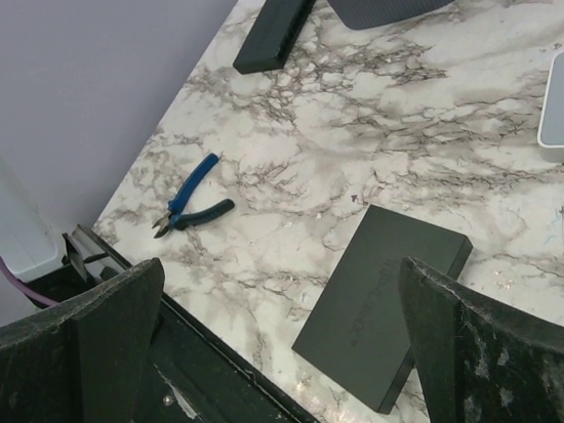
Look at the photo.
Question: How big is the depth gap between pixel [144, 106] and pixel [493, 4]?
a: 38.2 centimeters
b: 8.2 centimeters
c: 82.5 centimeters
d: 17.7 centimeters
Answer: a

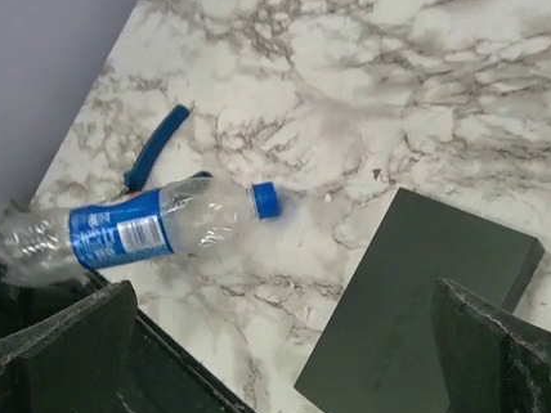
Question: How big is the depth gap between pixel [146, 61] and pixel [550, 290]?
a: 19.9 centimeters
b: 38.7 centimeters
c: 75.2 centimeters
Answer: b

